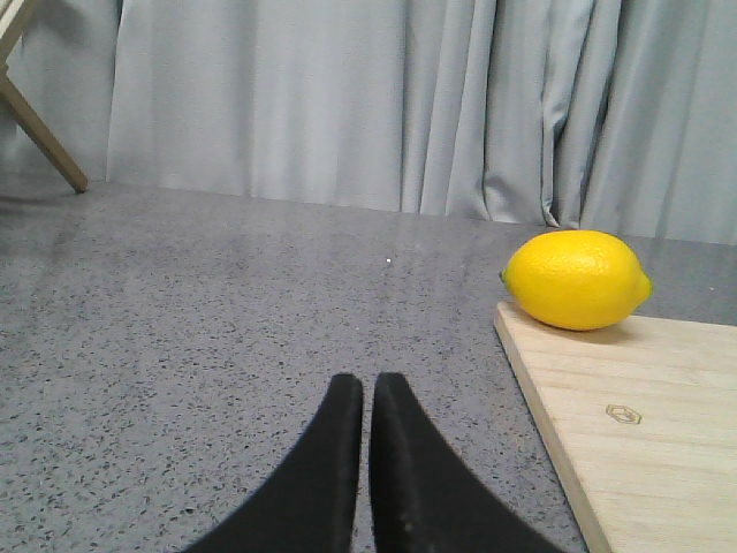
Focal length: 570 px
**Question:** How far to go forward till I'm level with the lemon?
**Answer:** About 22.7 cm.

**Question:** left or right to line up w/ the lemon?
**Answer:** Right.

